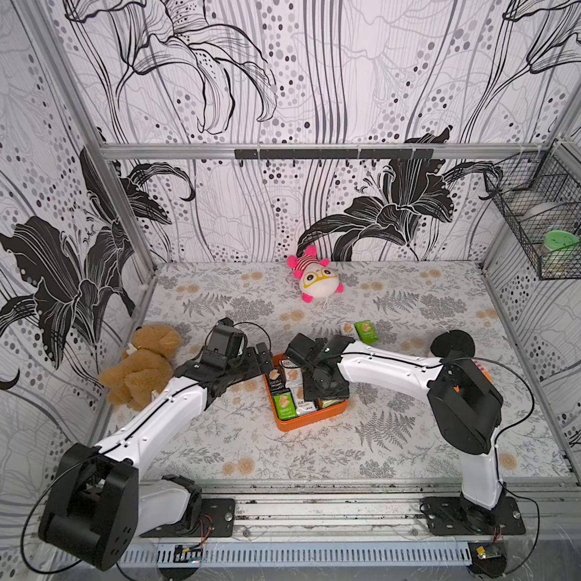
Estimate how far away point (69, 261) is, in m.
0.848
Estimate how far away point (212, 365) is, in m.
0.667
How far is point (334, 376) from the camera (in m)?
0.666
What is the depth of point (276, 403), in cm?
88.5
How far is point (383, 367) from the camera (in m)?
0.576
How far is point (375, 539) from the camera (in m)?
0.729
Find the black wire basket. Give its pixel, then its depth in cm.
(567, 224), 82.5 cm
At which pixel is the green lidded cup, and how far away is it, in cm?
(558, 249), 73.4 cm
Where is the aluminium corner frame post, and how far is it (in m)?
(112, 184), 0.995 m
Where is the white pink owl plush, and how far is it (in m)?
(316, 279), 1.098 m
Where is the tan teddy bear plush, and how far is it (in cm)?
(153, 344), 93.0 cm
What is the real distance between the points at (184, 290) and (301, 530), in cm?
77.0
